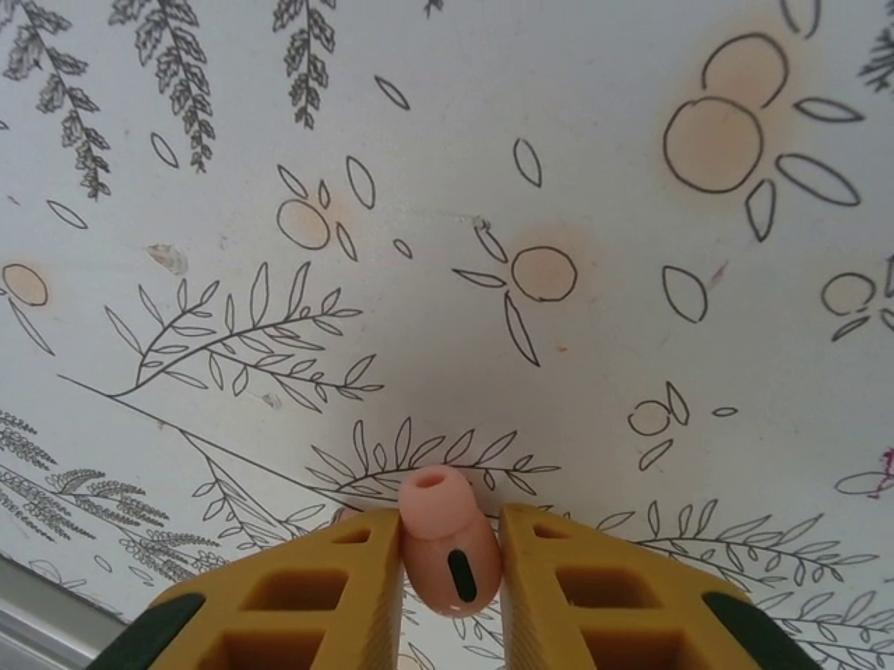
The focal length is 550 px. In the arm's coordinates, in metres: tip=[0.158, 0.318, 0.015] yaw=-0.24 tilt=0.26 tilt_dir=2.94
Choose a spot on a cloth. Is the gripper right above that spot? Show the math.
Cloth: pixel (559, 168)
Spot straight below the gripper: (451, 534)
Gap right in the image: about 0.013 m
Gap up in the image: about 0.061 m
Image right, in the arm's axes = (cos(yaw), sin(yaw)) = (cos(-0.24), sin(-0.24)) = (0.971, -0.238)
Image up, in the arm's axes = (-sin(yaw), cos(yaw)) = (0.238, 0.971)
Move = gap right * image right + gap up * image up = 0.013 * (0.971, -0.238) + 0.061 * (0.238, 0.971) = (0.027, 0.056) m
Target = tip + move = (0.158, 0.318) + (0.027, 0.056) = (0.185, 0.374) m
Length of the move = sqrt(0.027^2 + 0.056^2) = 0.062 m
Lined up (within 0.02 m)? 0.062 >= 0.02, so no
